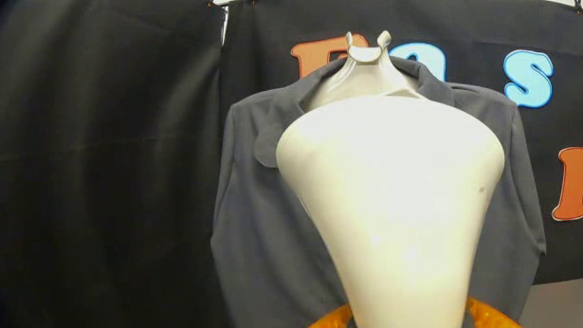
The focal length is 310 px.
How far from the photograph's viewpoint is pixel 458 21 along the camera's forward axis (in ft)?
2.924

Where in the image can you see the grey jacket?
(250,235)

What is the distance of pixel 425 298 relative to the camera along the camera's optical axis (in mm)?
88

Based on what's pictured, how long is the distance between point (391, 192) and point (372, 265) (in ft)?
0.100

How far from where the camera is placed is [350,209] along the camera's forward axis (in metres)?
0.105

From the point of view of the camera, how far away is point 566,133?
764 mm

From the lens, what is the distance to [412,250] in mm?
93

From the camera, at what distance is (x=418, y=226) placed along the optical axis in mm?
95

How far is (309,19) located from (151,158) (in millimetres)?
786

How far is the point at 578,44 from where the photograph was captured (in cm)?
71.6

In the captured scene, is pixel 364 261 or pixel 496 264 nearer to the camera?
pixel 364 261

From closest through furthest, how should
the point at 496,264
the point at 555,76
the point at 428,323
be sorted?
the point at 428,323, the point at 496,264, the point at 555,76

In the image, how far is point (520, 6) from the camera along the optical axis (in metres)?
0.801

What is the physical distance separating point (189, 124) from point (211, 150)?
156 millimetres

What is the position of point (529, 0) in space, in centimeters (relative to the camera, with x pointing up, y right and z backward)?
(80.7, 87.2, -78.5)

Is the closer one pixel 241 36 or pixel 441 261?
pixel 441 261

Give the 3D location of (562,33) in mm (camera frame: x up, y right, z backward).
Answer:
(636, 1000, -742)

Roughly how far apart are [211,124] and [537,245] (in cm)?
109.7

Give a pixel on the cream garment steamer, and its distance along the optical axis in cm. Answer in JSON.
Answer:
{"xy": [394, 227], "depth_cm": 9.6}
